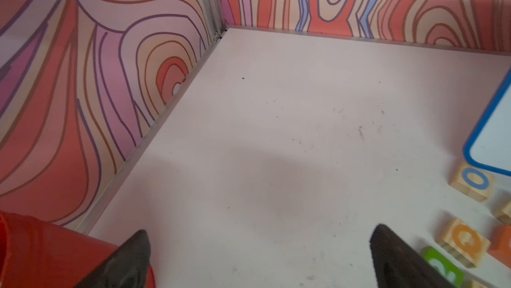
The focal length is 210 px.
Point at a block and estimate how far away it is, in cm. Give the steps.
Pixel: (463, 242)
Endpoints: (454, 257), (474, 230)
Span in pixels = √((474 - 454)² + (257 - 230)²) = 34 px
Real span ≈ 3.2 cm
Depth = focal length × real span / span in pixels = 210 × 3.2 / 34 = 19.8 cm
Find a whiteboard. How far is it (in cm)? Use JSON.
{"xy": [502, 132], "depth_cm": 22.0}
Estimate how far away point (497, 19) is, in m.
0.355
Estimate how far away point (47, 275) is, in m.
0.131
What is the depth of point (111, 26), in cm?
31.8
